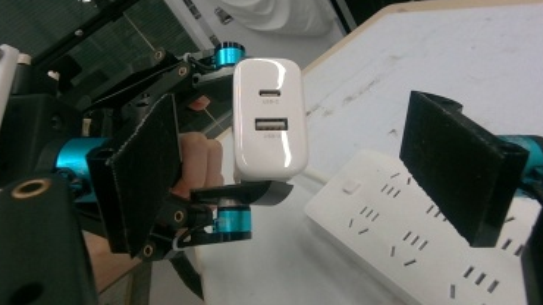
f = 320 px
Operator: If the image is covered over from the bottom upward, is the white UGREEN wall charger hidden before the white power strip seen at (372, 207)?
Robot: no
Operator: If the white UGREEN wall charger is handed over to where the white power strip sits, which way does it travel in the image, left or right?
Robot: right
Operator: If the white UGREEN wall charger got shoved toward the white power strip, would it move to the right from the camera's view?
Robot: yes
